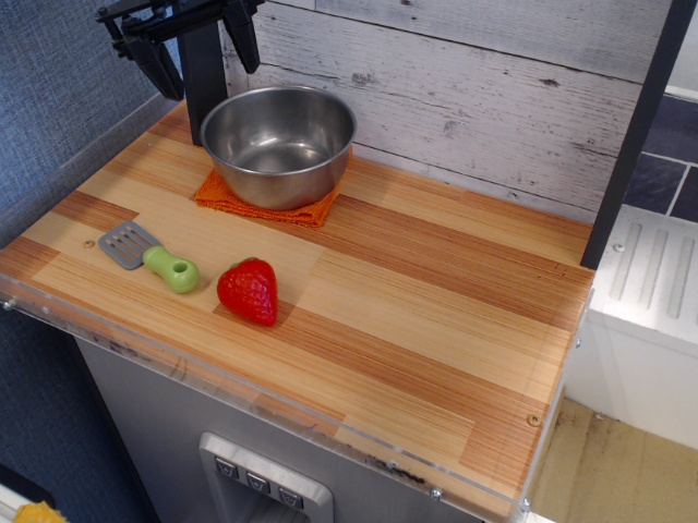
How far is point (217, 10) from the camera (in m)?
0.42
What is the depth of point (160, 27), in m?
0.42
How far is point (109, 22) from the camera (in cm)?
41.4
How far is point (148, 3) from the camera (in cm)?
40.4
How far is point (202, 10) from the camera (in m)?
0.42
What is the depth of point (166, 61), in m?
0.45
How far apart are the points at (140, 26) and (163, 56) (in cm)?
2.4
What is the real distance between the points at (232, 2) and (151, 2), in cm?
4.9
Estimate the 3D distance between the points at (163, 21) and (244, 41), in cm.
5.3
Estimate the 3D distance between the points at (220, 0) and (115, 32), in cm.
7.0
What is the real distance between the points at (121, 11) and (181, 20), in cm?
3.6
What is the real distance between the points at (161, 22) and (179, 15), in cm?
1.2
